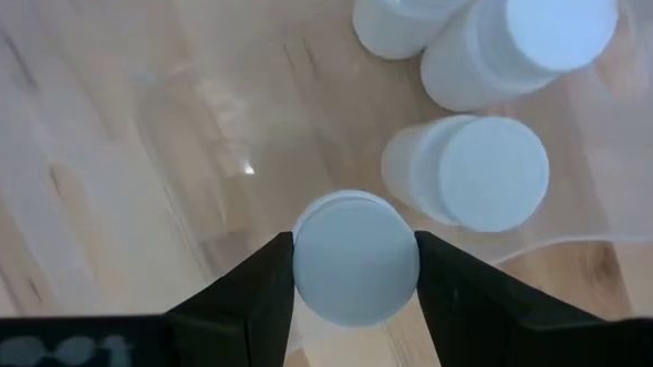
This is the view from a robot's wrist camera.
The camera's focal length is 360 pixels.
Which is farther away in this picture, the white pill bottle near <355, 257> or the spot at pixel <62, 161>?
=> I think the spot at pixel <62, 161>.
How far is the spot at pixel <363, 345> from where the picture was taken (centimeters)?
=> Estimated at 18.9 cm.
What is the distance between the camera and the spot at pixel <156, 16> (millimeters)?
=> Approximately 172 mm.
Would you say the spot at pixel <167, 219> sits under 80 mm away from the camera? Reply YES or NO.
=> NO
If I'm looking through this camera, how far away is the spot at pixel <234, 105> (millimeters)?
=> 177 mm.
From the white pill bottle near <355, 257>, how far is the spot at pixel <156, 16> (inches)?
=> Just about 6.1 in.
